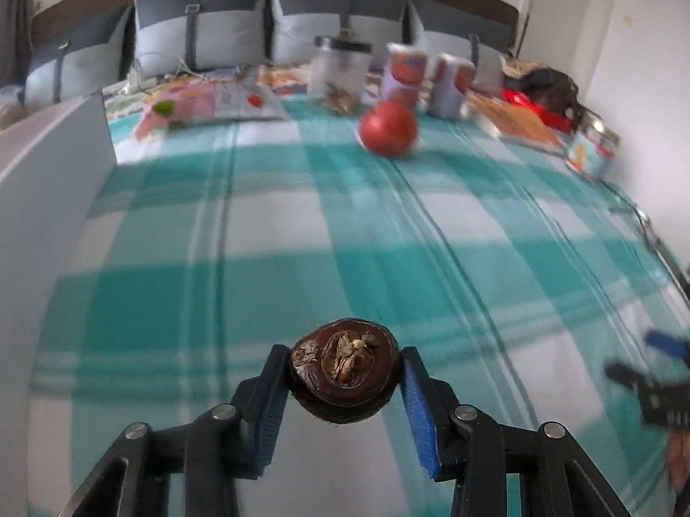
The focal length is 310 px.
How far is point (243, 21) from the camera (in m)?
0.801
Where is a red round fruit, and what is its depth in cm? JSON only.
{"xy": [389, 127], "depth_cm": 28.9}
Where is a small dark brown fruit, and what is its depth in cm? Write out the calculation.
Position in the image: (345, 375)
Edges: (293, 367), (398, 374)
Span in the image = sqrt((398 - 293)**2 + (374 - 367)**2) = 105 px
Actual span ~ 3.6 cm
Distance from the camera = focal length * actual span / span in the image = 310 * 3.6 / 105 = 10.6 cm
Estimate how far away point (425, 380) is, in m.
0.088
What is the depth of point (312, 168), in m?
0.289
